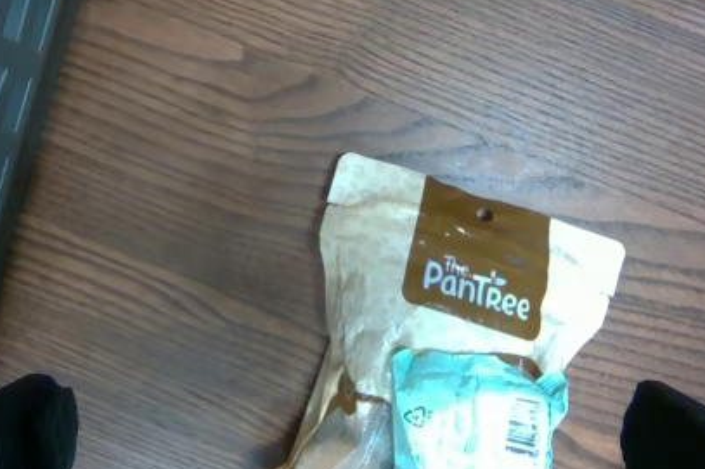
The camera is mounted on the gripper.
> Swiping the barcode toward the gripper: right or left, from the camera's view?
left
> Which border of the image, right or left, is nearer to the barcode?
right
